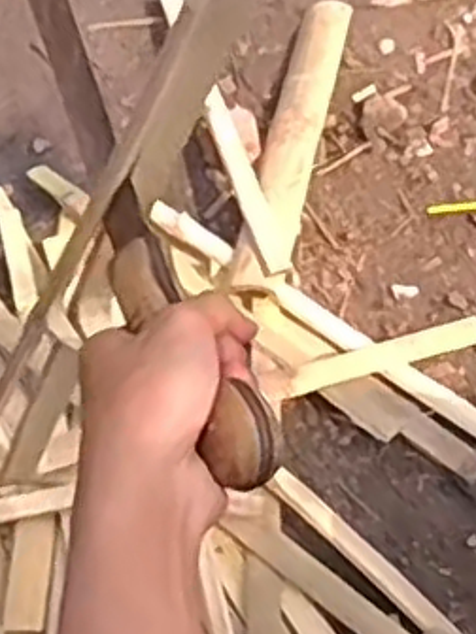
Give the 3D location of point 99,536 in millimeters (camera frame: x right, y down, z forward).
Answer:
(-52, 83, 400)

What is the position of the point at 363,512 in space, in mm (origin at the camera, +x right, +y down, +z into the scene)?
(129, 201, 1075)

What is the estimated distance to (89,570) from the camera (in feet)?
1.290

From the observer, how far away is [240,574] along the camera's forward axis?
99.2cm

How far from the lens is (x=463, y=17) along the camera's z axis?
149.0 cm

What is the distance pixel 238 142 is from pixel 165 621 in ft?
3.199

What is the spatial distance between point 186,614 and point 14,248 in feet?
2.977

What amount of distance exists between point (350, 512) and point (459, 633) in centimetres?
16.2

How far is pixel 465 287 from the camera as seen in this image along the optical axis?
1.231m

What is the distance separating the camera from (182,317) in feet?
1.463

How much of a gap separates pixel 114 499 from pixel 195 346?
7.4 centimetres

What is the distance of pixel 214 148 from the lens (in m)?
1.325

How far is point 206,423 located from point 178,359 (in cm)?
2.9

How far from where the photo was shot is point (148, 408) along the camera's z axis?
42.5 cm

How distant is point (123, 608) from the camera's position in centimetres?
38.8

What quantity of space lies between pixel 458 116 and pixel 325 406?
482mm

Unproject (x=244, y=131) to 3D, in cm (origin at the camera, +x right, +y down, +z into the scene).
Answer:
(0.9, -22.6, 131.7)

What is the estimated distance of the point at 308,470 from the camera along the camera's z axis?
109.5 cm
